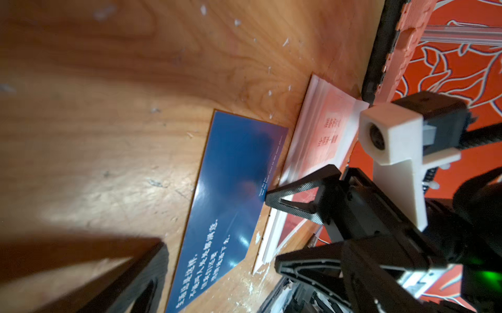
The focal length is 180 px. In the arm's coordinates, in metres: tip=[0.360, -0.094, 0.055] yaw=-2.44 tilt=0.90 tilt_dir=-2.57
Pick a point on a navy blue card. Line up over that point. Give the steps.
Navy blue card: at (244, 141)
Going straight down, the gripper lands at: (209, 213)
Offset right in the picture ≈ 0.035 m
Offset up in the picture ≈ 0.036 m
Picture right, in the arm's axes = (cos(yaw), sin(yaw)) = (cos(-2.44), sin(-2.44)) = (-0.764, -0.645)
Picture up, in the arm's axes = (-sin(yaw), cos(yaw)) = (0.645, -0.764)
Move = offset right × picture right + offset up × picture up = 0.035 × (-0.764, -0.645) + 0.036 × (0.645, -0.764) = (-0.004, -0.050) m
Target = tip + move = (0.360, -0.094) + (-0.004, -0.050) = (0.356, -0.144) m
Distance to move = √((-0.004)² + (-0.050)²) = 0.050 m
Lined up before moving (within 0.02 m)? 0.050 ≥ 0.02, so no
